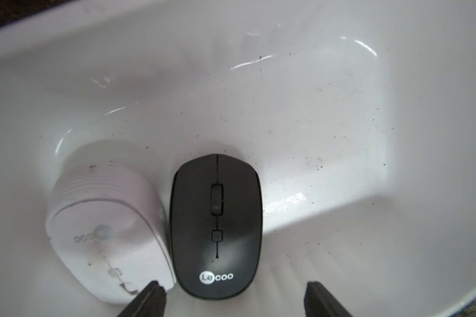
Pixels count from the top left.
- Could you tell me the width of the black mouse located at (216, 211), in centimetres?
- 5.5 cm
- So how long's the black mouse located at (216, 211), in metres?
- 0.083 m
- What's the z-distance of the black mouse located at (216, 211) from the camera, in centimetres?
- 11.6 cm
